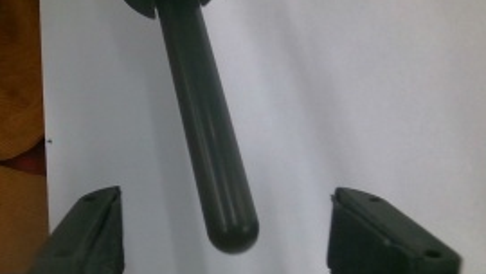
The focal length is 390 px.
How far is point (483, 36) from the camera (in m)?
0.160
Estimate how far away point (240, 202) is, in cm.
8.7
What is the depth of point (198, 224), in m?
0.169
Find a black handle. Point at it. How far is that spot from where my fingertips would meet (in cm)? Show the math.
Where the fingertips would meet: at (222, 213), depth ≈ 11.2 cm
Black handle: at (231, 219), depth ≈ 8.5 cm
Ahead = object depth - fingertip depth = 8.5 - 11.2 = -2.7 cm
Right of the fingertips ≈ 0.0 cm
Down from the fingertips ≈ 0.0 cm
Distance = √(ahead² + right² + down²) = √((-2.7)² + 0.0² + 0.0²) = 2.7 cm
